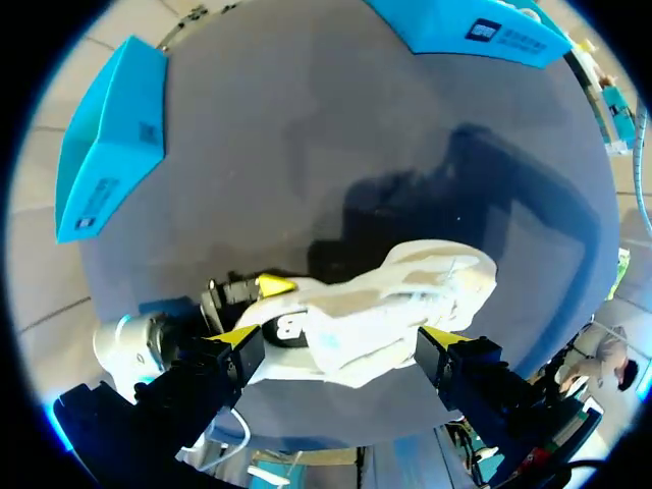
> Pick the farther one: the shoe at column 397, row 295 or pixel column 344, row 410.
pixel column 344, row 410
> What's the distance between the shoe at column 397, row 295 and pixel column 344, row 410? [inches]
10.6
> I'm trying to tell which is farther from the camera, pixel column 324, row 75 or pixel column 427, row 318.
pixel column 324, row 75
